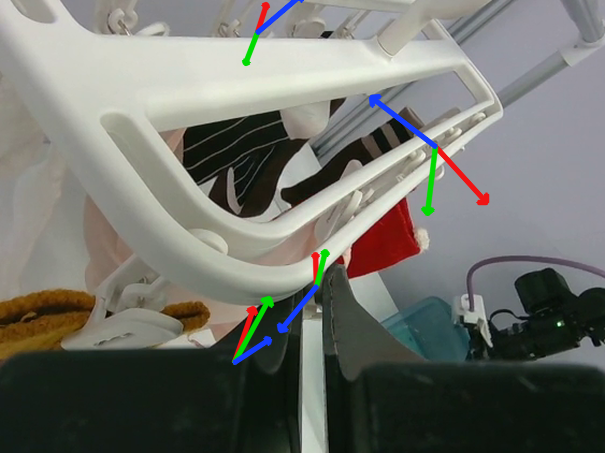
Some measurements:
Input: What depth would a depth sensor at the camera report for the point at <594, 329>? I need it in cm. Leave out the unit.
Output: 55.0
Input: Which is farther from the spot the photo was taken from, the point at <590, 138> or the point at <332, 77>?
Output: point at <590, 138>
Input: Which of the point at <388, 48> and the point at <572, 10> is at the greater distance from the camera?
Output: point at <572, 10>
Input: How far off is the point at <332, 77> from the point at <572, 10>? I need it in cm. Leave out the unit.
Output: 26.3
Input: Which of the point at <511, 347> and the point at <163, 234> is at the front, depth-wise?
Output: point at <163, 234>
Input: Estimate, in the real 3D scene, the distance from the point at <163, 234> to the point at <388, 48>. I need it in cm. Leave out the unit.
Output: 15.1
